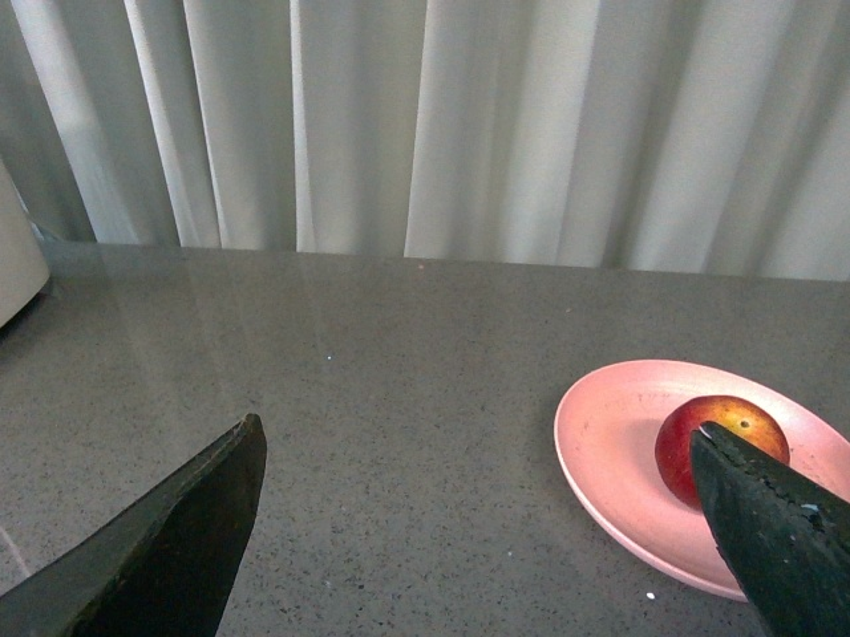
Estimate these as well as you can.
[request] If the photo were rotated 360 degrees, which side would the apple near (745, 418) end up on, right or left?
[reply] right
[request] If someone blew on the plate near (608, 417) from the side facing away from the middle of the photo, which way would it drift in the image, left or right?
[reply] left
